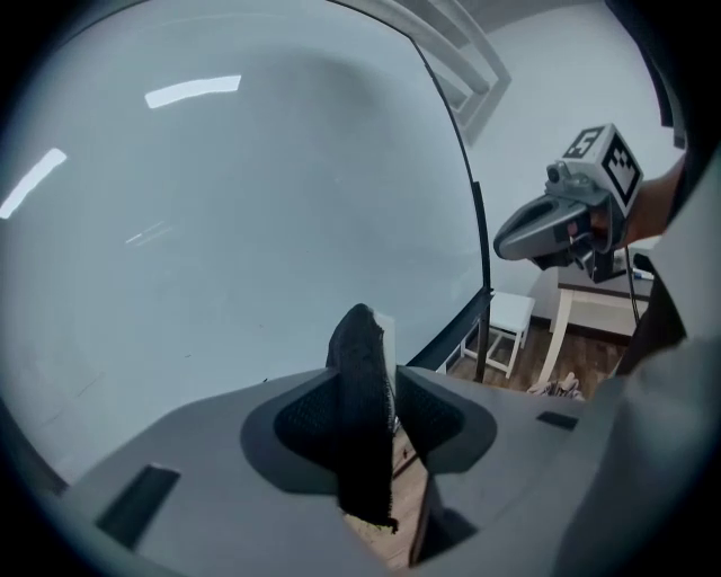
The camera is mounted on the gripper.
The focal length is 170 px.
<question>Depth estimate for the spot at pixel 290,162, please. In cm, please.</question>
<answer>15.3 centimetres.</answer>
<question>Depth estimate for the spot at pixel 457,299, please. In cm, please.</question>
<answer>38.7 centimetres.</answer>
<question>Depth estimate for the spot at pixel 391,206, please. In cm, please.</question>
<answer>23.8 centimetres.</answer>
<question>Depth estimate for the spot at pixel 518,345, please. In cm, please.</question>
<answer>80.2 centimetres.</answer>
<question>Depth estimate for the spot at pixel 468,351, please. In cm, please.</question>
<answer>119.8 centimetres.</answer>
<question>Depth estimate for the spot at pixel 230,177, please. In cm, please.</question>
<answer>12.3 centimetres.</answer>
